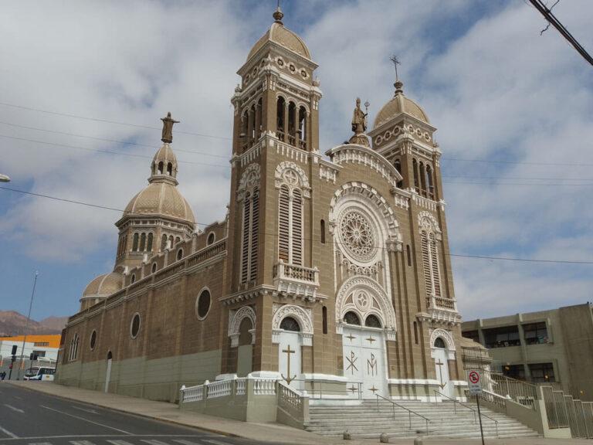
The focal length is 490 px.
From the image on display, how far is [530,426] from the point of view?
26.3 m

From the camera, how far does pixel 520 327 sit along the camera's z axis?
186ft

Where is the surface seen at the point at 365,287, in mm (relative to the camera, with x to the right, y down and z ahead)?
(4083, 3809, 29141)

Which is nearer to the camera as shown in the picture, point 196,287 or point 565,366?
point 196,287

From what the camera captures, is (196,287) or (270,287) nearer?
(270,287)

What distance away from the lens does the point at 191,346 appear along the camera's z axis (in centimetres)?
2870

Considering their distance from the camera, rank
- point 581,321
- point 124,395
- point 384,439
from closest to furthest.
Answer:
point 384,439, point 124,395, point 581,321

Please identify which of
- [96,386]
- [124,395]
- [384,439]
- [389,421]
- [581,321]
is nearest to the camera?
[384,439]

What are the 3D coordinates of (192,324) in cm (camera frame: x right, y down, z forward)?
(-617, 603, 2928)

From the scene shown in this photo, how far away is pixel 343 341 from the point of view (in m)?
26.8

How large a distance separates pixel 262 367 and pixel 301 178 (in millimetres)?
10593

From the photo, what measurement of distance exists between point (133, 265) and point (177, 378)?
2606 centimetres

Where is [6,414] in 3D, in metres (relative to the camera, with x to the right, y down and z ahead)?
(-11.36, 7.52, 19.33)

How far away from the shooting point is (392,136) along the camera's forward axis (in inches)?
1447

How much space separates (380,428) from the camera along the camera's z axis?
68.0 feet

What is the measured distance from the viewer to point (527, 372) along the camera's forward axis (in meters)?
54.9

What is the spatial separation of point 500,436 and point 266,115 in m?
20.3

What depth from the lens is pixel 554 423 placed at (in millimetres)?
27109

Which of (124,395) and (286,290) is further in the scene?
(124,395)

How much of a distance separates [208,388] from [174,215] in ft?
111

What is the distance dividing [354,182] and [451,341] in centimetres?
1196

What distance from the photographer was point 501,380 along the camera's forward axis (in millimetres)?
32906

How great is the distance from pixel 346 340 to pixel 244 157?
11793mm
